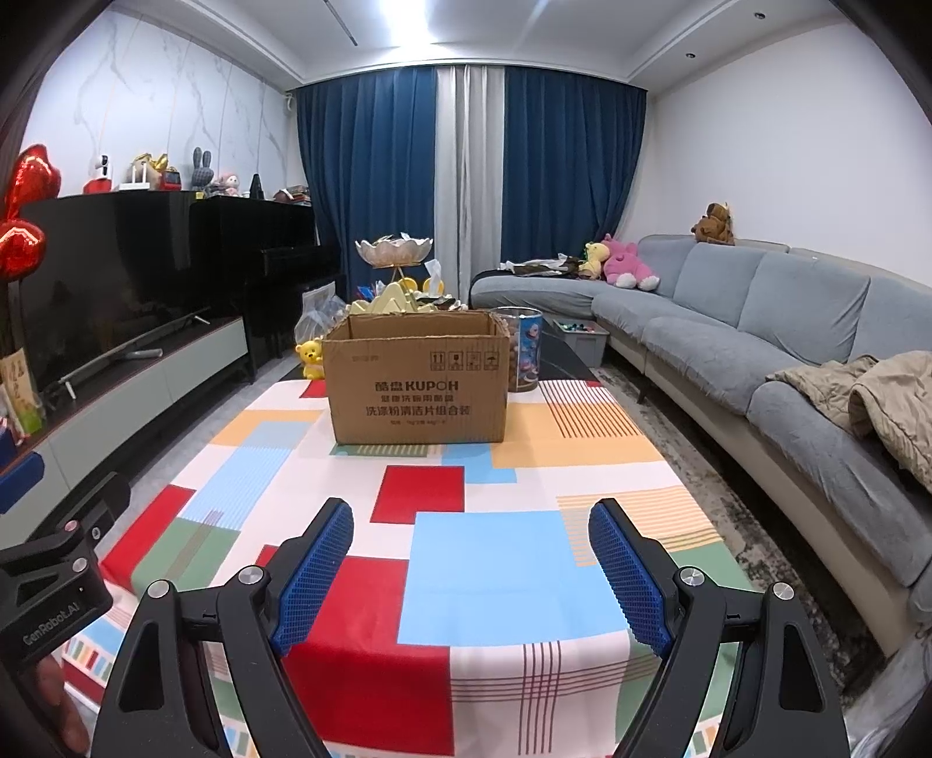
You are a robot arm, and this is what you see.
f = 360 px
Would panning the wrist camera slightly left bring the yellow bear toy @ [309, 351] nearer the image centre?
yes
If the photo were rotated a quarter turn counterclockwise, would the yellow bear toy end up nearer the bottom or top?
bottom
